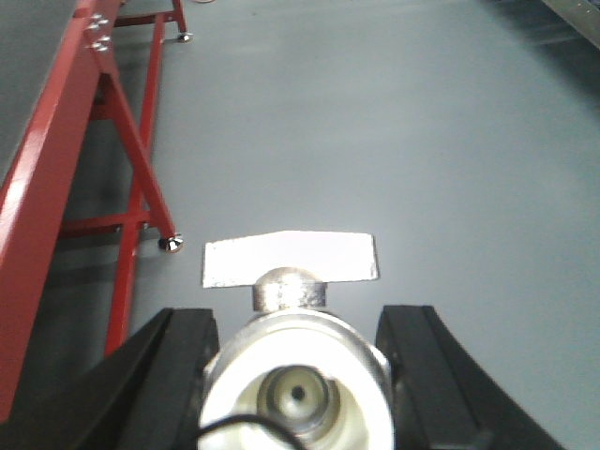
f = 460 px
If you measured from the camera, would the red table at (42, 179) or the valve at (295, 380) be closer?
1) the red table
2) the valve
2

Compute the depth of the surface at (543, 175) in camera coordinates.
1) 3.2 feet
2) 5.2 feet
2

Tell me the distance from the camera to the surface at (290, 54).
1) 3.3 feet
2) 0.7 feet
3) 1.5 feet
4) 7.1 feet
4

